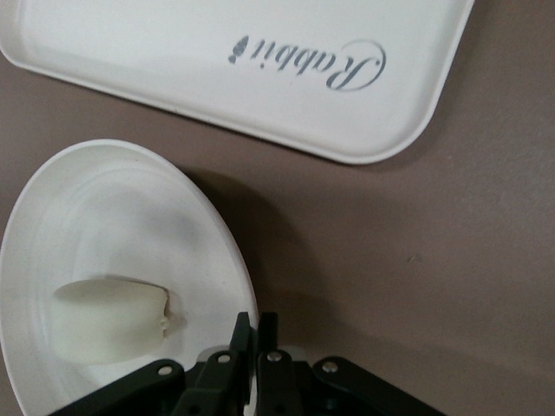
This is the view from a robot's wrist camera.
How far would I have to move to get from the bun @ (111, 319) to pixel (499, 89) in a straight line? (Unit: centimeters) Digits only. (Use N/A if it's out of view.) 22.4
How far is pixel (517, 165) from where the picture was taken? (Unit: centimeters) Digits only. 15.3
